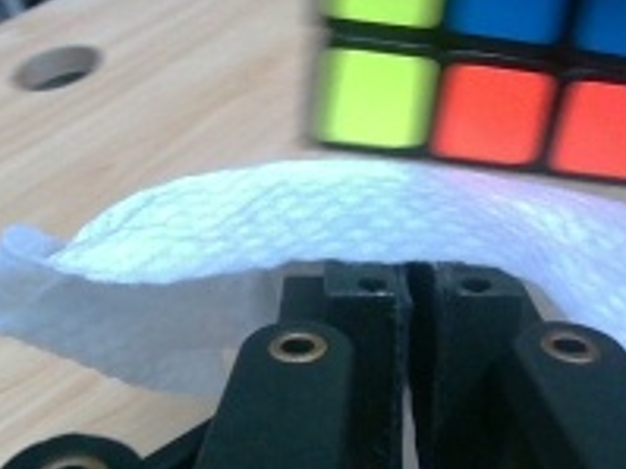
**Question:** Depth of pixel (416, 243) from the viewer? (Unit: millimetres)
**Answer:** 91 millimetres or so.

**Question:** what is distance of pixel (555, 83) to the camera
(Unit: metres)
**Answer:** It's about 0.102 metres away.

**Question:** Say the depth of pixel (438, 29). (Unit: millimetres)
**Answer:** Estimated at 100 millimetres.

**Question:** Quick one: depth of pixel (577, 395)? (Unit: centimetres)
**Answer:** Estimated at 6.5 centimetres.

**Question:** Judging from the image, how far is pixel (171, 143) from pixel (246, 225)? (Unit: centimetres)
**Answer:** Straight line: 23.0 centimetres.

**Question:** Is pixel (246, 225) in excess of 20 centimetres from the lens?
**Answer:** No.

